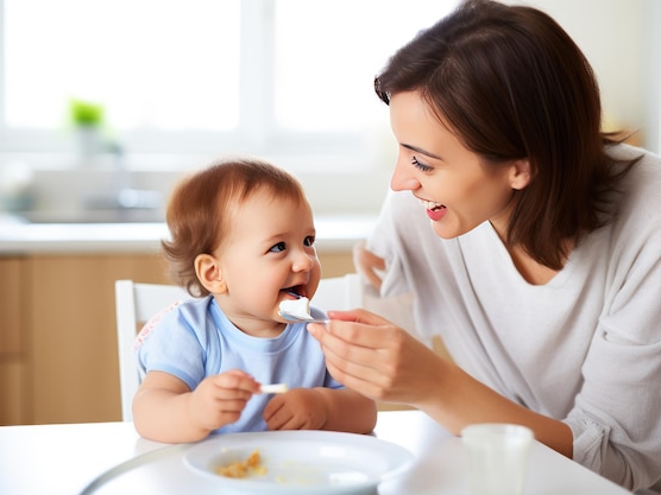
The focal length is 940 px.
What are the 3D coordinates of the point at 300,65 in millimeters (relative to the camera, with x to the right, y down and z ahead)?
(-110, -663, 3410)

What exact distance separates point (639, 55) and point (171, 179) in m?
1.67

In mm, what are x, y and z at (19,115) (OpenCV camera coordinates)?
(-1071, -455, 3241)

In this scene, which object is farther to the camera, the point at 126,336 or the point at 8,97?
the point at 8,97

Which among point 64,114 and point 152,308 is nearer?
point 152,308

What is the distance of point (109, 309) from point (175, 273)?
1064mm

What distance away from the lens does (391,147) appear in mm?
3296

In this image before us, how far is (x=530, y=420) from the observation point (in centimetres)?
127

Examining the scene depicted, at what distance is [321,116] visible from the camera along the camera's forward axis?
11.4 feet

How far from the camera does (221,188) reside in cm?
130

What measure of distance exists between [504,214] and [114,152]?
73.9 inches

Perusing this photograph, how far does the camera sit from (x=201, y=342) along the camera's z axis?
4.11 ft

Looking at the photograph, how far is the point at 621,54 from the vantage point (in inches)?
127

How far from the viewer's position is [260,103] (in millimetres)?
3378

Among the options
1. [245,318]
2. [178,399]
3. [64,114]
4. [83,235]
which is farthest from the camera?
[64,114]

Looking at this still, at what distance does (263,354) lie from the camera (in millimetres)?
1269

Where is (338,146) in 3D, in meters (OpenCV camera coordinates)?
(0.03, -0.38, 3.48)

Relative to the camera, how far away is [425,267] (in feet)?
5.67

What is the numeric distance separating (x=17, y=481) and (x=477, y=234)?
0.90 metres

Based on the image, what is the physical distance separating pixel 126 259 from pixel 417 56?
4.12 ft

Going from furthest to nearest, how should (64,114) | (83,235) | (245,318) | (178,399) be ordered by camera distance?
(64,114) → (83,235) → (245,318) → (178,399)

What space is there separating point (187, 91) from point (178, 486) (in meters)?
2.55

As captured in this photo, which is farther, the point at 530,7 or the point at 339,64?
the point at 339,64
